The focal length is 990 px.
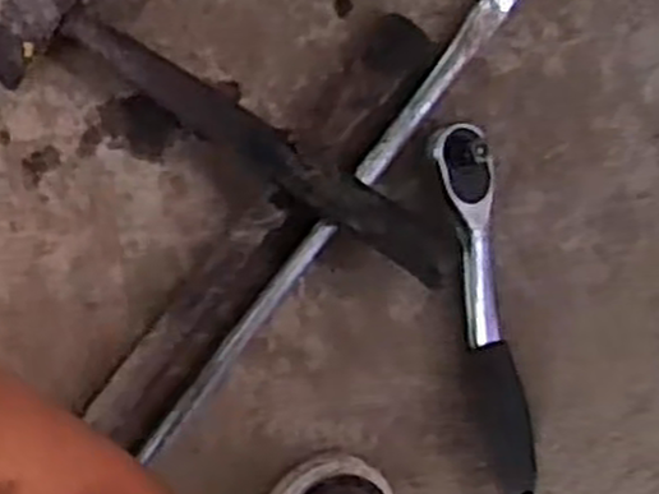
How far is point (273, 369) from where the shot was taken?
25.88 inches

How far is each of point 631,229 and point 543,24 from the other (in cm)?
15.4

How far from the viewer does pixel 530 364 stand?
2.213 ft

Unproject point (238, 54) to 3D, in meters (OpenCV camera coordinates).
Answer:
(-0.058, -0.120, 0.621)

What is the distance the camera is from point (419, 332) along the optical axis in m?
0.656

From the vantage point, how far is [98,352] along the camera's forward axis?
623 mm

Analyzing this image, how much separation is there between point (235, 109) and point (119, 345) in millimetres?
167

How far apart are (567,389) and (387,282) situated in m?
0.151

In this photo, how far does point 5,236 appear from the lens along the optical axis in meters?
0.597

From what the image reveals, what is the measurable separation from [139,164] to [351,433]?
227 millimetres

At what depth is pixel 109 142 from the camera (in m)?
0.607

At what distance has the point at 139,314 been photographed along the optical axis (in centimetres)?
61.9

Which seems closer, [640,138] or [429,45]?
[429,45]

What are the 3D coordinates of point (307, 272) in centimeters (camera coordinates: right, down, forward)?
(-1.5, 1.7, 63.9)

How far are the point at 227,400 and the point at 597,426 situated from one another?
0.253 m

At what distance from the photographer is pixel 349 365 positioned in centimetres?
65.8

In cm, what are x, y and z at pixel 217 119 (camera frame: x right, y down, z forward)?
(-6.8, -7.7, 60.0)

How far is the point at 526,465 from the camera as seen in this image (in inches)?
26.55

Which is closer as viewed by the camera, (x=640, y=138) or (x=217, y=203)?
(x=217, y=203)

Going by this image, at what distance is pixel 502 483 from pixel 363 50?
29.8 centimetres
